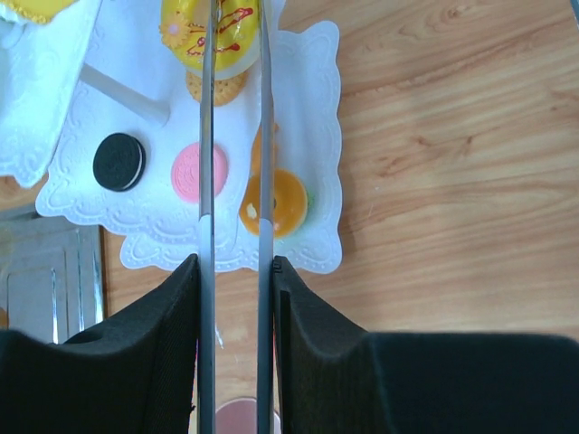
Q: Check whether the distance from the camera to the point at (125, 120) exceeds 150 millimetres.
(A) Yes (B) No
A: A
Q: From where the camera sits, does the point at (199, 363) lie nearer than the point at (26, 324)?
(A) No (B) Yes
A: B
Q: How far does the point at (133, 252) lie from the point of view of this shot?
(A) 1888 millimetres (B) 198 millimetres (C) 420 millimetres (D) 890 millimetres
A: C
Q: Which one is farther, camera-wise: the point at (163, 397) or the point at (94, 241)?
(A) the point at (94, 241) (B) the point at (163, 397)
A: A
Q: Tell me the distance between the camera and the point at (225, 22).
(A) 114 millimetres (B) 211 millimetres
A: B
